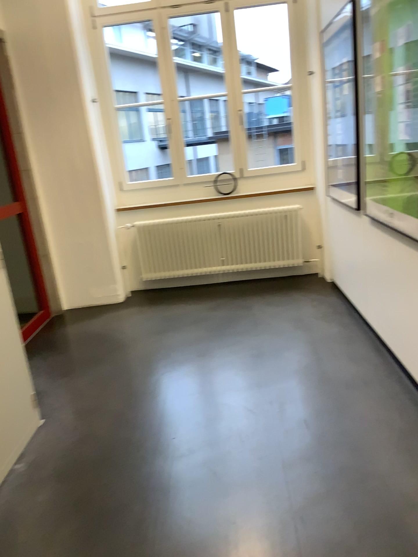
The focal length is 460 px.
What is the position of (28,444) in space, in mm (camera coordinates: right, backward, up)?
(-924, -2379, -882)

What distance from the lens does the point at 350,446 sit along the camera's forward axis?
2.11m

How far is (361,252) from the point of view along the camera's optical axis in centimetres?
310

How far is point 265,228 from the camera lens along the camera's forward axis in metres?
4.55

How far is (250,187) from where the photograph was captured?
462cm

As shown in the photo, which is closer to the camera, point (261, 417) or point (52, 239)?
point (261, 417)

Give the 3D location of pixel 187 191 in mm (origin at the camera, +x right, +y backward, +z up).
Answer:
(-212, -4711, 824)

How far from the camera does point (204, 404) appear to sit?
8.52ft

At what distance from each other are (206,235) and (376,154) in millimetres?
2238

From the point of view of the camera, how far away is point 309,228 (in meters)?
4.58

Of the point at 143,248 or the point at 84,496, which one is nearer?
the point at 84,496

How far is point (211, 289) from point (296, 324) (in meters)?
1.27

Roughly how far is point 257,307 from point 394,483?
2240 millimetres

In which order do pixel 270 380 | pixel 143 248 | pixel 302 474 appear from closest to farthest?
1. pixel 302 474
2. pixel 270 380
3. pixel 143 248

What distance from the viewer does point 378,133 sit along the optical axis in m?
2.47

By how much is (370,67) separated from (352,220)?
0.98m

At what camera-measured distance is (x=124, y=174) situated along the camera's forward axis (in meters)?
4.69

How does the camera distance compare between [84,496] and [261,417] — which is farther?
[261,417]

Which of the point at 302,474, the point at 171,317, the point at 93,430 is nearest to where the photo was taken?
the point at 302,474

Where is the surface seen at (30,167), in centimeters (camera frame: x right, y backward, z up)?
(-158, -412, 93)

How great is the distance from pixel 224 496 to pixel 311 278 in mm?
2975

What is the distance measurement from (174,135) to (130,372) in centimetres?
251

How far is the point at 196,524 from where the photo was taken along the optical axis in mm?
1776
